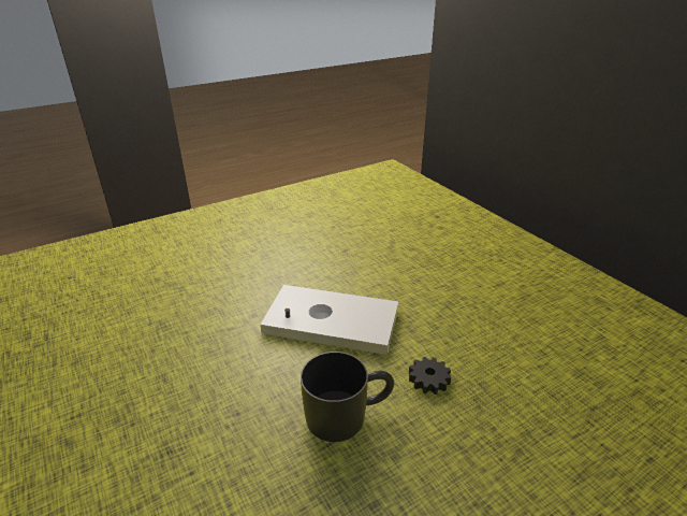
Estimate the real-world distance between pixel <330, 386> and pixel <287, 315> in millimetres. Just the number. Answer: 143
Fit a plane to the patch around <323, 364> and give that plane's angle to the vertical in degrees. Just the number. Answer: 1
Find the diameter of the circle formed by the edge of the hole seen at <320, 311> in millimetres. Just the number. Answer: 35
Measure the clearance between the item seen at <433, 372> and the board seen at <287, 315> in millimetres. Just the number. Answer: 40
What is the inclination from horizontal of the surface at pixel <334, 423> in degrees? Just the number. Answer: 88
